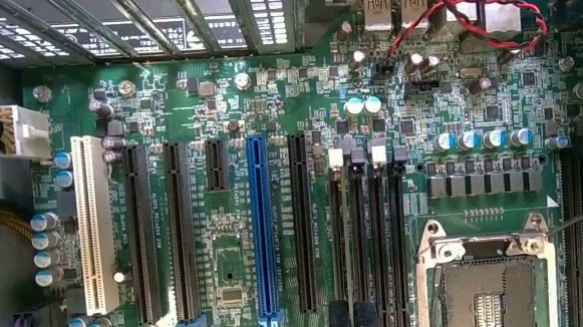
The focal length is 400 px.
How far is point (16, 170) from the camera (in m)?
0.19
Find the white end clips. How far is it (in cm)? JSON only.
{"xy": [336, 156], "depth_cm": 18.9}
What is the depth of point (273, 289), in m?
0.20
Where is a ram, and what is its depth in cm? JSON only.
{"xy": [347, 237], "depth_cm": 20.6}
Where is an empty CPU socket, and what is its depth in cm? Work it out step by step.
Location: (492, 300)
Opposite edges: (419, 301), (556, 299)
Size in the image = sqrt((556 - 419)^2 + (301 - 299)^2) = 137 px
Physical size: about 7.6 cm
Distance = focal length * physical size / size in the image = 400 * 7.6 / 137 = 22.2 cm
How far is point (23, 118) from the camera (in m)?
0.18
